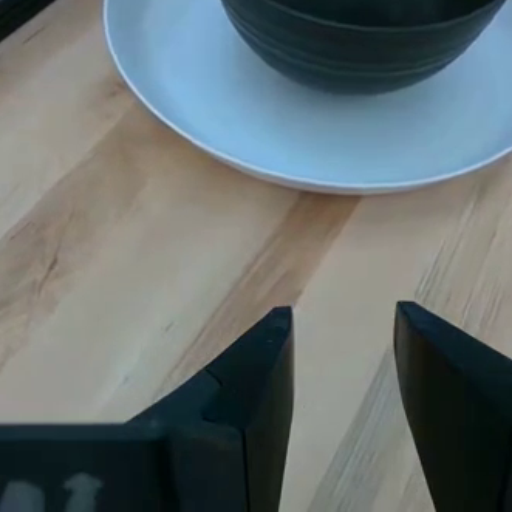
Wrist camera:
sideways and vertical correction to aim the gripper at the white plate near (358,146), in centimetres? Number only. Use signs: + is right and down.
2.1, -1.3

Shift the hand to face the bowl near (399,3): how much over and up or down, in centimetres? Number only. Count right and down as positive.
4.9, -8.5

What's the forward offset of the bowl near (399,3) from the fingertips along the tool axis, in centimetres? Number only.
21.9

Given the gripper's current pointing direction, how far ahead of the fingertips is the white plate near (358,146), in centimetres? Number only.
15.8

